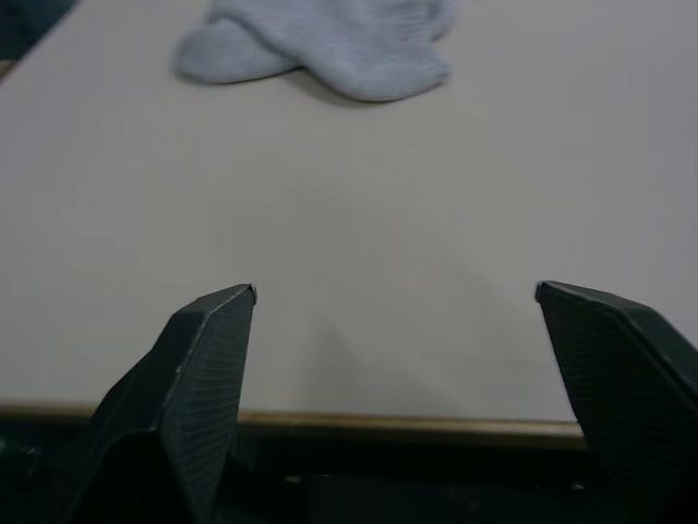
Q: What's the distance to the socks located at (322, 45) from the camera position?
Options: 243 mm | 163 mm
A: 243 mm
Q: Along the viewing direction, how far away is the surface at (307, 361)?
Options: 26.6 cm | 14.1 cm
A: 14.1 cm
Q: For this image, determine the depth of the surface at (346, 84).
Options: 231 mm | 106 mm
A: 231 mm
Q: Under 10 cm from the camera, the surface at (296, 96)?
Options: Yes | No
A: No
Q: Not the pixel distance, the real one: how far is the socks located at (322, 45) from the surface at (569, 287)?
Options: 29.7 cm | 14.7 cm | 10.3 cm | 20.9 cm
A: 20.9 cm
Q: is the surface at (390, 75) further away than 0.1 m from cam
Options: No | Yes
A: Yes
